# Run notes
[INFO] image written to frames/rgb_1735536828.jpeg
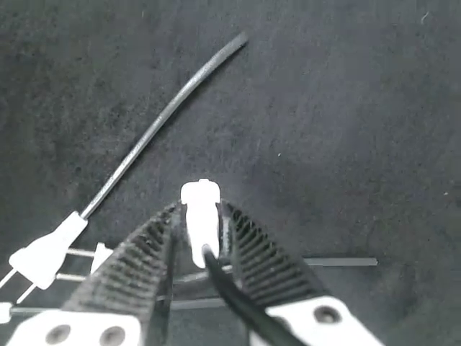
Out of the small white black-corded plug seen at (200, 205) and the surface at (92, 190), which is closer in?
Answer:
The small white black-corded plug seen at (200, 205).
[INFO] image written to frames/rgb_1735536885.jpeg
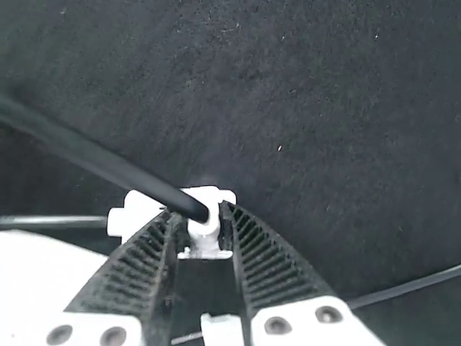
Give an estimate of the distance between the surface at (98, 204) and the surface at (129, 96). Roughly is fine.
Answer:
56 millimetres.
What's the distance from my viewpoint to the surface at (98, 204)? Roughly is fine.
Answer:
158 millimetres.
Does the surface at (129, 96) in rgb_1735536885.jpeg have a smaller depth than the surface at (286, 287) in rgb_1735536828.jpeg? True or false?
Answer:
False.
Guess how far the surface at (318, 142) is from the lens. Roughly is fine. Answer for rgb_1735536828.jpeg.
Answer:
184 millimetres.
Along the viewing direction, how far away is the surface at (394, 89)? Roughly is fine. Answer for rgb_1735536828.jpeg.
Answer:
184 millimetres.
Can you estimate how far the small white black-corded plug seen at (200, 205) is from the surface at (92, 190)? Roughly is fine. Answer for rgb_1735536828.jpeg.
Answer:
80 millimetres.
